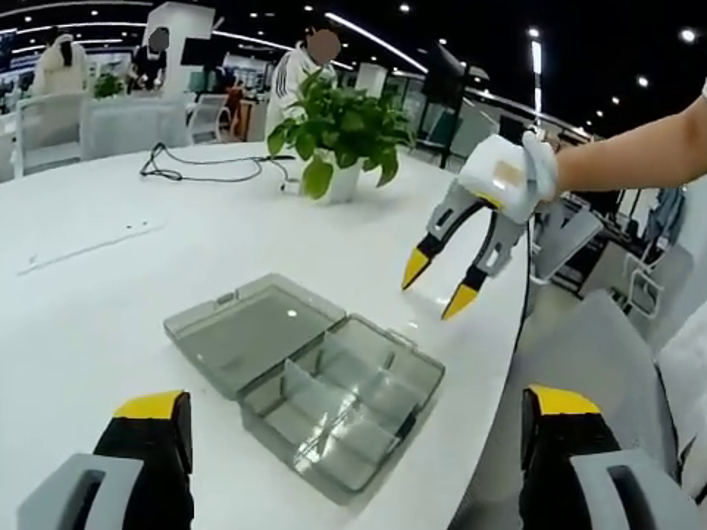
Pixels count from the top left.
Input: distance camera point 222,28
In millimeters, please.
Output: 4020
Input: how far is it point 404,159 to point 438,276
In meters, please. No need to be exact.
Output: 1.40
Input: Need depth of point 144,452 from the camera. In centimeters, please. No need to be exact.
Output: 6
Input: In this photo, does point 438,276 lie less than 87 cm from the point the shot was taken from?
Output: yep
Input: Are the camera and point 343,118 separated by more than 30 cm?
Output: yep
